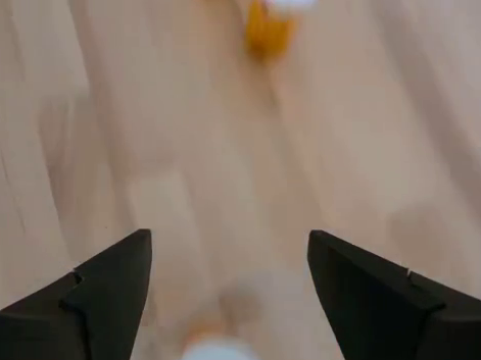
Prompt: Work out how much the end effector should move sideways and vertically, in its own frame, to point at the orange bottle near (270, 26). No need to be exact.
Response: The sideways and vertical offset from the gripper's axis to the orange bottle near (270, 26) is 4 cm to the right and 8 cm up.

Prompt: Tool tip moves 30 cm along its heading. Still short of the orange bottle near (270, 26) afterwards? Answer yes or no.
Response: no

